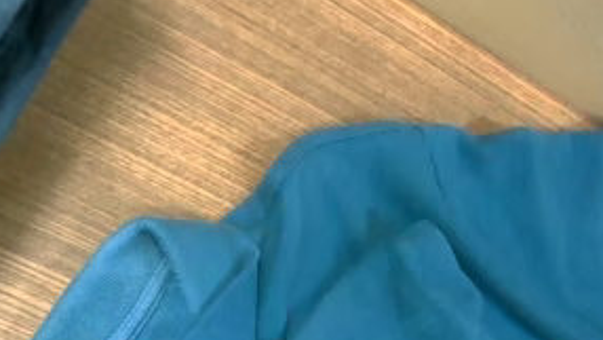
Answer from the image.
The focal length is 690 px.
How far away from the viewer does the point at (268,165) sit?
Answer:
354 mm
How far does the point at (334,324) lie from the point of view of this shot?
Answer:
335 mm
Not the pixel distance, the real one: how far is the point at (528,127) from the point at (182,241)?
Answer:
242 mm
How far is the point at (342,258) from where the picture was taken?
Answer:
352 mm
